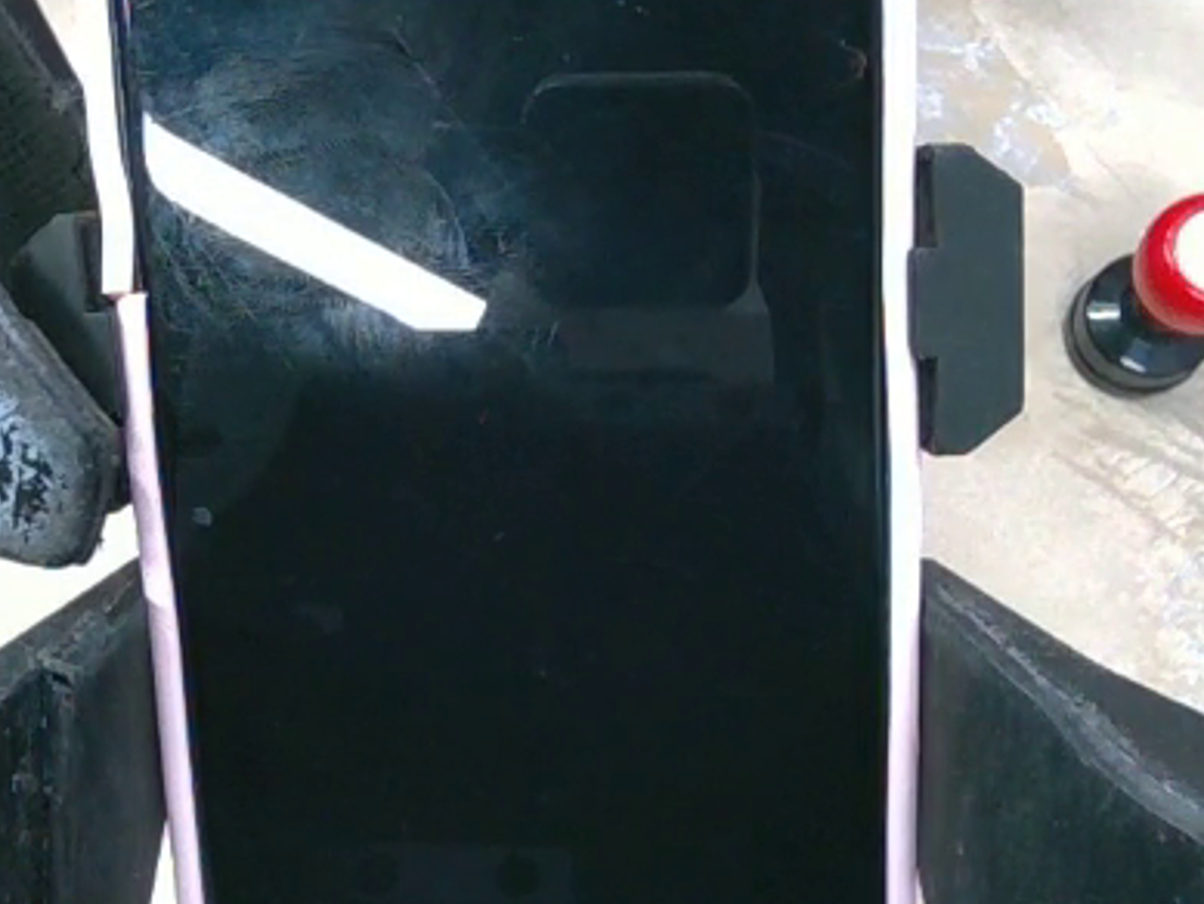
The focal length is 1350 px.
- Assuming the camera doesn't move, which way should the side clamp be pushed sideways so it sits in the horizontal centre of the image?
- Left
- With the phone as the goal, is the required motion of the side clamp to the left or to the right in the image?
- Left
- Is the side clamp narrow enough for gripper fingers that max out at 3cm? Return a boolean.
- True
